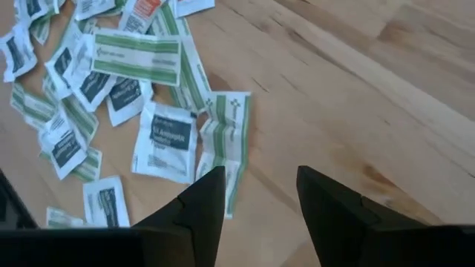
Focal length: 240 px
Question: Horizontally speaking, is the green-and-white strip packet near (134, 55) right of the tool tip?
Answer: no

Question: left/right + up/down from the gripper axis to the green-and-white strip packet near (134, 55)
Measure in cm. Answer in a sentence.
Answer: Aligning the claw with the green-and-white strip packet near (134, 55) in the gripper's frame takes 9.4 centimeters to the left and 4.6 centimeters up.

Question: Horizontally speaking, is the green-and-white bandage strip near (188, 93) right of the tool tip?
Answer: no

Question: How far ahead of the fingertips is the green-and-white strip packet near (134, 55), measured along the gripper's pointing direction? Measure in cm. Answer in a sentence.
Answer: Moving straight along its axis, the tool tip reaches the level of the green-and-white strip packet near (134, 55) after 9.9 centimeters.

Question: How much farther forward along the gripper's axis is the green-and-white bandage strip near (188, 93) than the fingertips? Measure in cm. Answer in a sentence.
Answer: Looking down the gripper's axis, the fingertips are behind the green-and-white bandage strip near (188, 93) by 7.2 centimeters.

